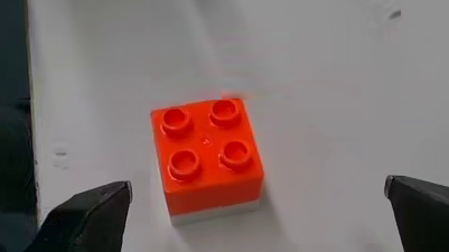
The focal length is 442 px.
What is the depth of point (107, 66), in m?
0.196
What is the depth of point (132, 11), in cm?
21.2
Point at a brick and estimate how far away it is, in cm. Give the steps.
Location: (206, 158)
Edges: (198, 102), (218, 209)
Size in the image = √((218 − 198)² + (209 − 102)²) = 109 px
Actual size ≈ 3.6 cm
Depth = focal length × actual size ÷ size in the image = 442 × 3.6 ÷ 109 = 14.6 cm
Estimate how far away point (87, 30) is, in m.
0.207
